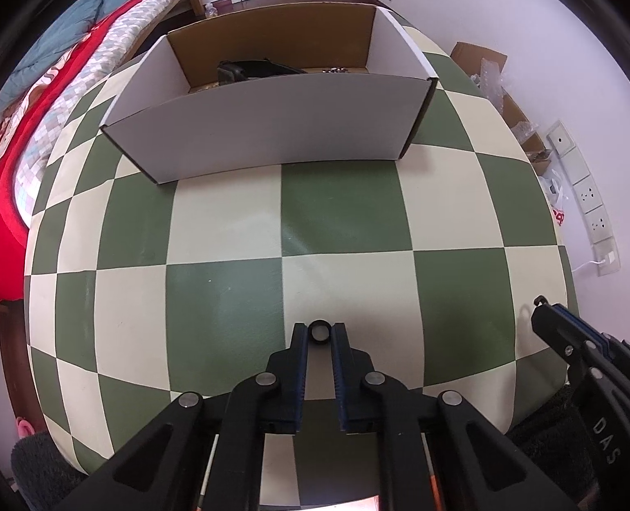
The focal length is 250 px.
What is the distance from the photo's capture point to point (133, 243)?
14.7 cm

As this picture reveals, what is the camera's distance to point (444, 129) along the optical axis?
16.8cm

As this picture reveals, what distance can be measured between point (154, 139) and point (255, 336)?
0.423ft

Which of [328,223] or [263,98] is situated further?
[328,223]

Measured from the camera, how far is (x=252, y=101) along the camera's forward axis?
0.102 m

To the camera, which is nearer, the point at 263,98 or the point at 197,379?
the point at 263,98

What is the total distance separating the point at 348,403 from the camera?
70 mm

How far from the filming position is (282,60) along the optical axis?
17.5 centimetres

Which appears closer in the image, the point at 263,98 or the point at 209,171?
the point at 263,98

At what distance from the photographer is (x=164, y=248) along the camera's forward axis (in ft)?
0.476

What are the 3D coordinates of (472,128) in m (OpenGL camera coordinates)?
(0.139, 0.115, -0.170)

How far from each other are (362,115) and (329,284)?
9.5 cm

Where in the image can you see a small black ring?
(319, 333)

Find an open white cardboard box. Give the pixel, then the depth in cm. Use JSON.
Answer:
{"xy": [271, 118], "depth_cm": 11.6}

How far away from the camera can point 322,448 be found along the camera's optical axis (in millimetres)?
113

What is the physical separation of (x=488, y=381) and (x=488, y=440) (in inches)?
4.08

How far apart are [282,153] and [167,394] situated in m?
0.170

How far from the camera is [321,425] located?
0.385ft

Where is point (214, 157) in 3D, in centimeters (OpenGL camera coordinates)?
(-6.3, 6.3, -14.2)
